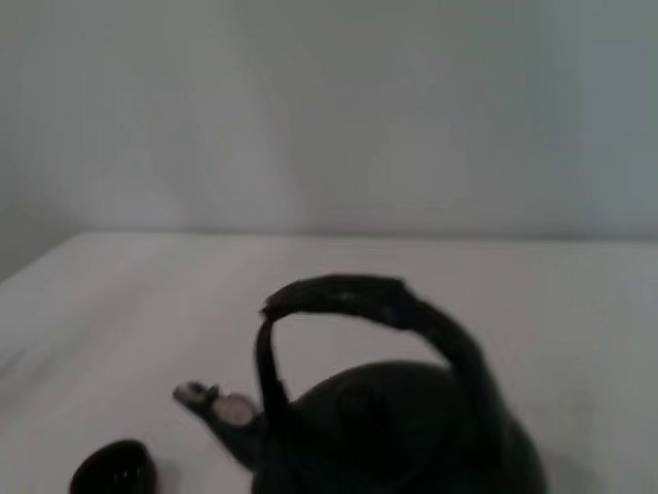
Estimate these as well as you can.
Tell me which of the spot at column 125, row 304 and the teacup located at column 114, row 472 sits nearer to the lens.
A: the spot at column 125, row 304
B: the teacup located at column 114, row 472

B

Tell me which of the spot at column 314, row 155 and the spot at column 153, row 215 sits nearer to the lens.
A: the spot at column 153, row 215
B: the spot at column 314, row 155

B

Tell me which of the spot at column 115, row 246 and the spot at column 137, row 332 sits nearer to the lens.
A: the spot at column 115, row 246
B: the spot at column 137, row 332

B

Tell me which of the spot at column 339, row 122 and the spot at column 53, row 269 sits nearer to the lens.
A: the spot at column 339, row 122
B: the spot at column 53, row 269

A

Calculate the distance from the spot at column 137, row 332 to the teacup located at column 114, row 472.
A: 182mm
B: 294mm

A

